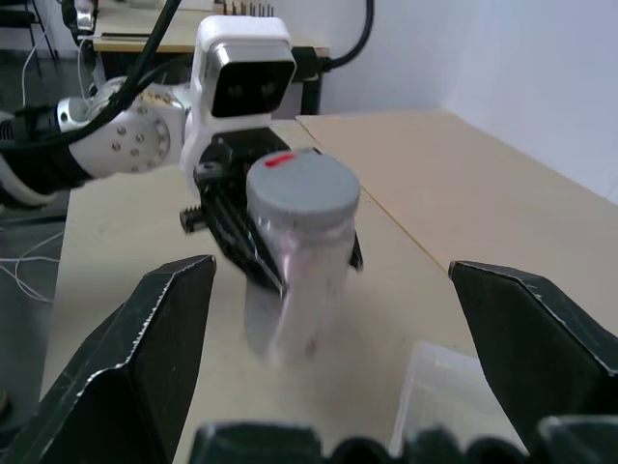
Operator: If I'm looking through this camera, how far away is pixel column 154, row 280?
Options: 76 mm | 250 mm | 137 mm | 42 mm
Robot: 76 mm
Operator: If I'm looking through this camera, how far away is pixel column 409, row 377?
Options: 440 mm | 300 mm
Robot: 300 mm
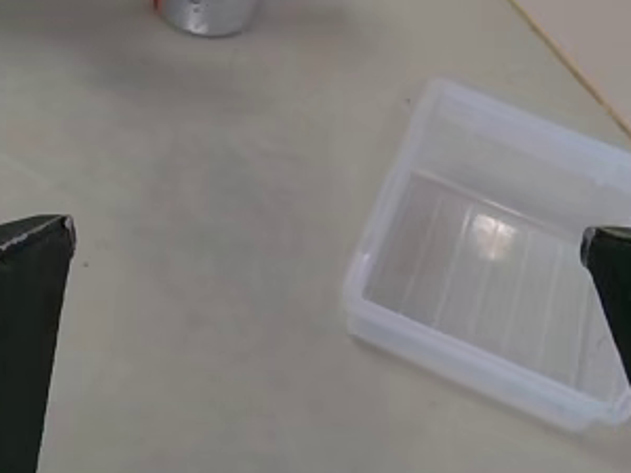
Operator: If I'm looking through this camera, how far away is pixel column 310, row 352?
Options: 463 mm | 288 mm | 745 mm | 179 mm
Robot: 288 mm
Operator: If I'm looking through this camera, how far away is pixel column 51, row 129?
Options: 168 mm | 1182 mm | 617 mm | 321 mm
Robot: 321 mm
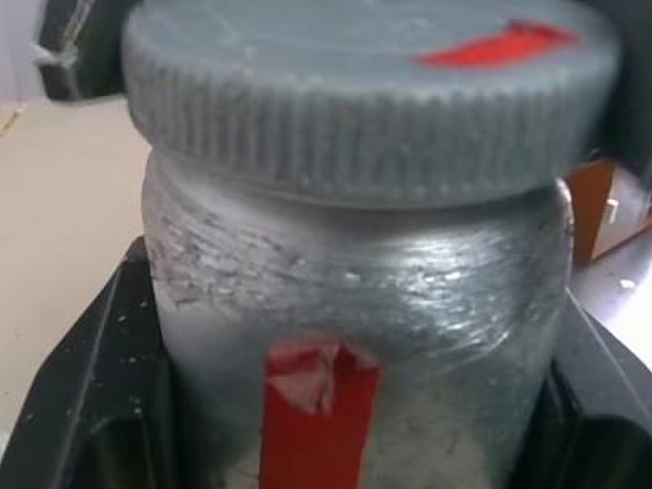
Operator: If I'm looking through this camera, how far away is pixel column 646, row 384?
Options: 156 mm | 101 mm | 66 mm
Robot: 66 mm
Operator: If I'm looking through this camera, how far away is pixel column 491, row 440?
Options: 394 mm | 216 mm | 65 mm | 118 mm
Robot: 65 mm
